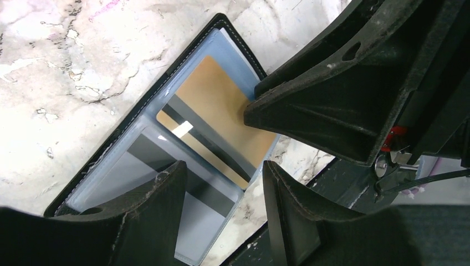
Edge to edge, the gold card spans 5.4 cm.
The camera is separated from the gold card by 15.7 cm.
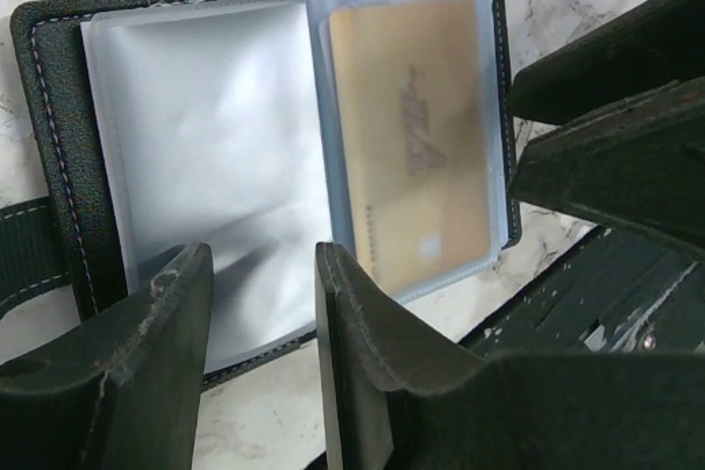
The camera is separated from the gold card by 17.3 cm.
